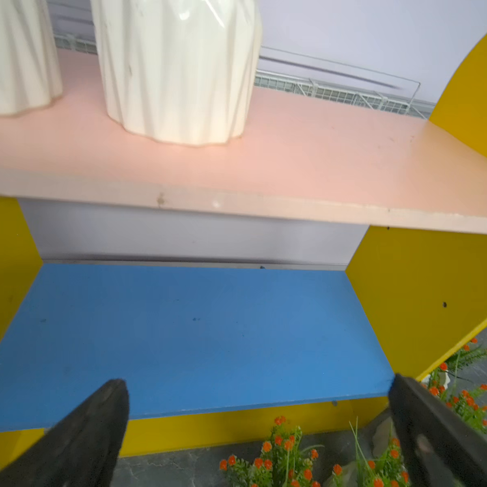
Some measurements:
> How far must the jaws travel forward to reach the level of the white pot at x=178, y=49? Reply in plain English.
3.7 inches or so.
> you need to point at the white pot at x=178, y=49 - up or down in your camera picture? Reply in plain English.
It has to go up to point at the white pot at x=178, y=49.
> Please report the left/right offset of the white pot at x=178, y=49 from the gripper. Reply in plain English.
About 1.4 inches to the left, I think.
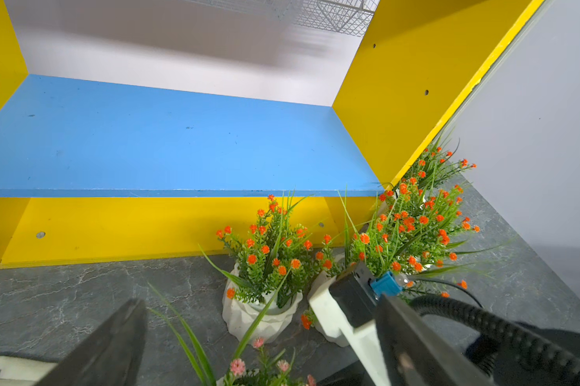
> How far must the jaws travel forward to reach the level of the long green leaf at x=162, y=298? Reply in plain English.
6.8 inches or so.
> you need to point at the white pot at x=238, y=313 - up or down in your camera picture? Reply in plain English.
It has to go down to point at the white pot at x=238, y=313.
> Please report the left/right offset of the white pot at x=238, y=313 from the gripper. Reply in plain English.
About 0.7 inches to the left, I think.
